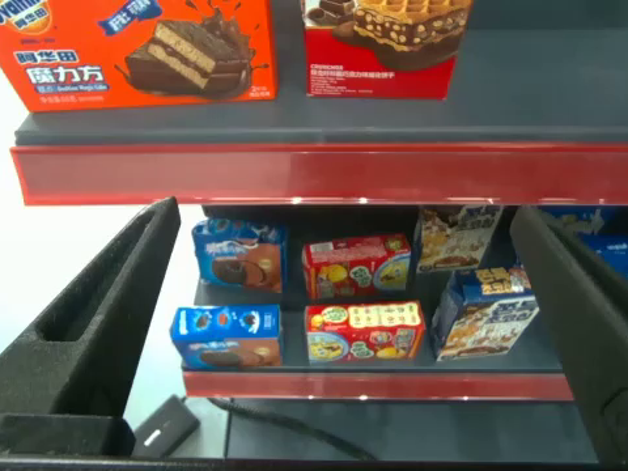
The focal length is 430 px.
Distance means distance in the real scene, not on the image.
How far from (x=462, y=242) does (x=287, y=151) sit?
0.408 metres

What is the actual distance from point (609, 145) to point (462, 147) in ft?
0.297

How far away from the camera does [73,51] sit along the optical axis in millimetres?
259

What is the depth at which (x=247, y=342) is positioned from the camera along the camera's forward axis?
1.741 feet

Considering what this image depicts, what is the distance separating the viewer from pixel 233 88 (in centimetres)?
28.3

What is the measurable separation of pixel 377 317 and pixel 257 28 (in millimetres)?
375

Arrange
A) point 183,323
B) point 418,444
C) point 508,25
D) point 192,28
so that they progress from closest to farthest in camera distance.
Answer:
point 192,28 < point 508,25 < point 183,323 < point 418,444

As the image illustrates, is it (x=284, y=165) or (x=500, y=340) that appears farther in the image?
(x=500, y=340)

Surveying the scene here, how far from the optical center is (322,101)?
0.289m

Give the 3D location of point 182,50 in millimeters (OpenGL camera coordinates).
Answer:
(-81, 114, -263)

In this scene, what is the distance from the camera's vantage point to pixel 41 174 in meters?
0.278

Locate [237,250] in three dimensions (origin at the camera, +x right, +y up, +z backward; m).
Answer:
(-0.110, -0.022, -0.613)

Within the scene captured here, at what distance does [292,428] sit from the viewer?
3.006ft

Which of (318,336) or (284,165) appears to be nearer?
(284,165)

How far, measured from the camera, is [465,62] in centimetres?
32.5

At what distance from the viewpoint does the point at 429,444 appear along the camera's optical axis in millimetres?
891

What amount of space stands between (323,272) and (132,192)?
354mm

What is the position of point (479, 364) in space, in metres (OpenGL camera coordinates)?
(0.218, -0.170, -0.560)

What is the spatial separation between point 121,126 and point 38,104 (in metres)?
0.061

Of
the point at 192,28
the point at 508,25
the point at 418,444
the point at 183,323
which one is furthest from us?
the point at 418,444

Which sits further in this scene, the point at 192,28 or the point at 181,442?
the point at 181,442

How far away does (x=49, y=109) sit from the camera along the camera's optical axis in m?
0.285

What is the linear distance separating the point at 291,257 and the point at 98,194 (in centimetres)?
39.2
